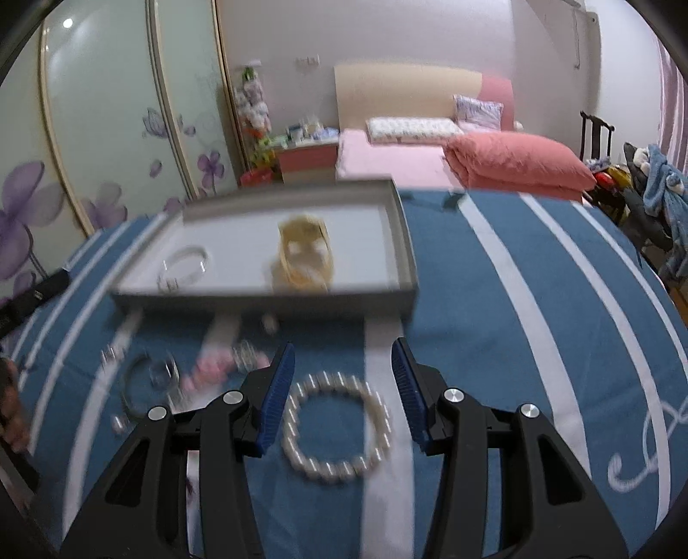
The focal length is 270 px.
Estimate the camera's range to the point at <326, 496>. 11.2 cm
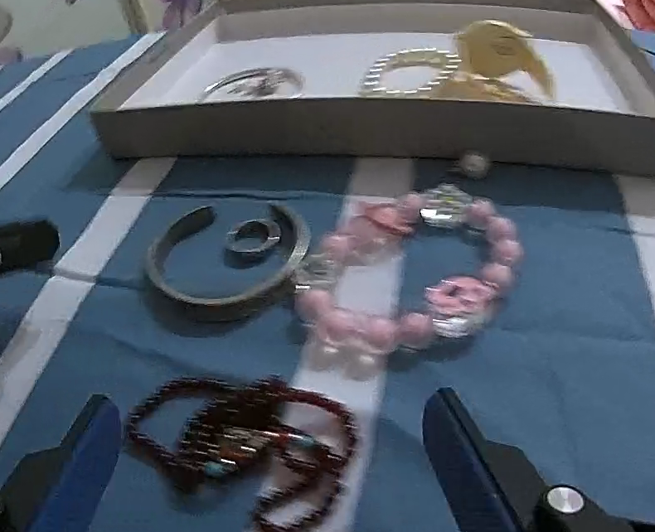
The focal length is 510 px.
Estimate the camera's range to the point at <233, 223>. 22.9 cm
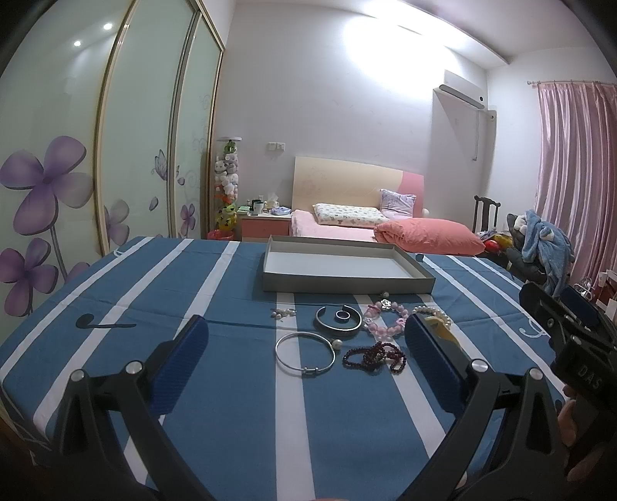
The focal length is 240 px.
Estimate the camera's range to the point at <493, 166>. 233.5 cm
